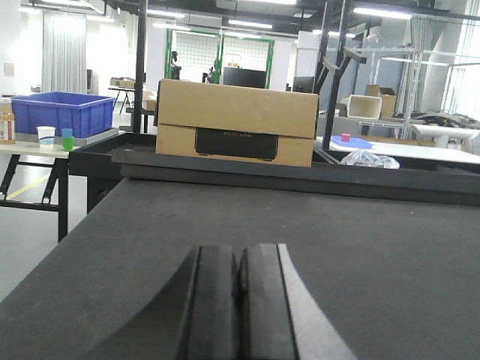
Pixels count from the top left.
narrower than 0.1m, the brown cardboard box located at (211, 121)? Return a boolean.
false
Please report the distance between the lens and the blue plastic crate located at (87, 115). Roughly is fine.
1.71m
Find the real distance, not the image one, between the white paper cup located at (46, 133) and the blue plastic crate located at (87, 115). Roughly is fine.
0.21m
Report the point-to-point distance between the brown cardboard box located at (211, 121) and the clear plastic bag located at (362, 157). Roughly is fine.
1.10m
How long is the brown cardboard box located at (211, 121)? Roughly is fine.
0.45m
